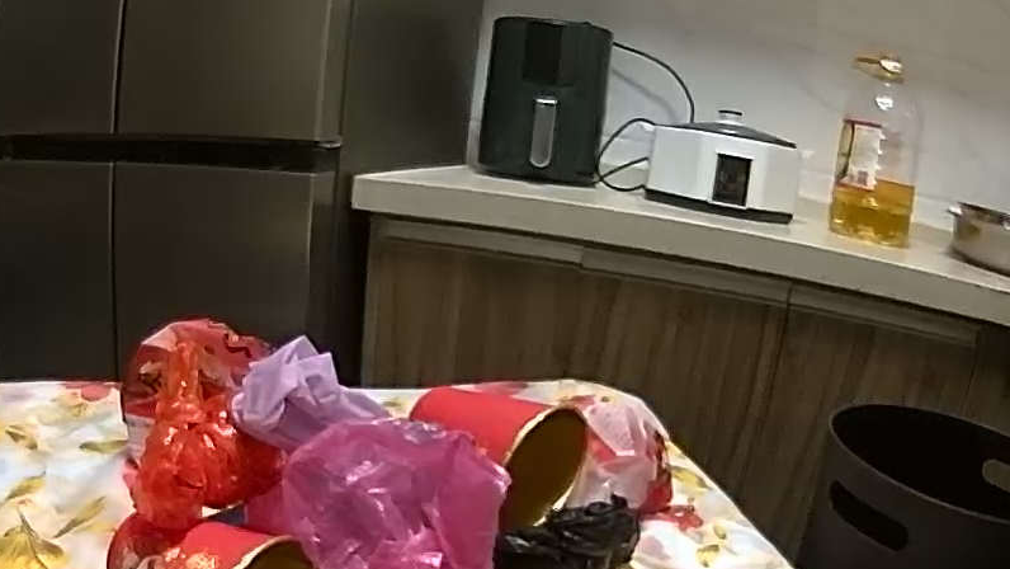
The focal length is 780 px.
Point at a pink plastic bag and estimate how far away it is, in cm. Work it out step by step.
Position in the image: (388, 506)
Edge pixels: (281, 482), (494, 538)
Span in the image = √((494 - 281)² + (538 - 482)²) = 220 px
Real span ≈ 10.2 cm
Depth = focal length · real span / span in the image = 780 · 10.2 / 220 = 36.2 cm
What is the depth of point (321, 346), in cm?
109.5
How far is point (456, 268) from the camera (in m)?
1.107
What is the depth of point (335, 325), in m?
1.120
